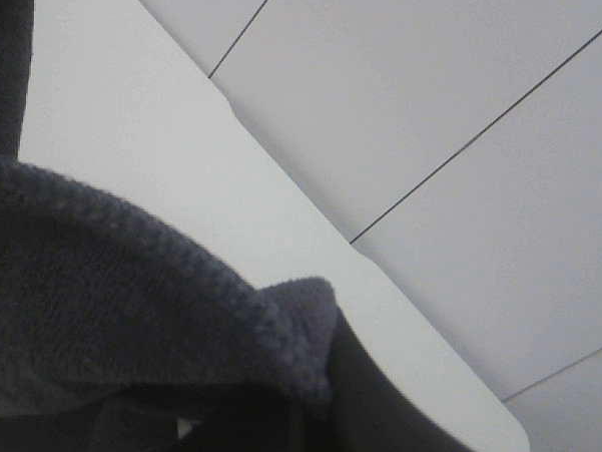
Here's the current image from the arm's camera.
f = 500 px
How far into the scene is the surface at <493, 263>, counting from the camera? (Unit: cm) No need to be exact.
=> Depth: 66 centimeters.
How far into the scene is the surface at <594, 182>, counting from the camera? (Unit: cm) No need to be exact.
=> Depth: 57 centimeters.
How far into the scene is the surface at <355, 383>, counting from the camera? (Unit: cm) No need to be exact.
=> Depth: 8 centimeters.
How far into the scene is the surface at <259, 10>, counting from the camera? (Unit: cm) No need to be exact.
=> Depth: 64 centimeters.
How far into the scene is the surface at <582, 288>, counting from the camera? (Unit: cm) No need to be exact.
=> Depth: 63 centimeters.
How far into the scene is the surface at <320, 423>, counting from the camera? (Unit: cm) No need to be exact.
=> Depth: 8 centimeters.
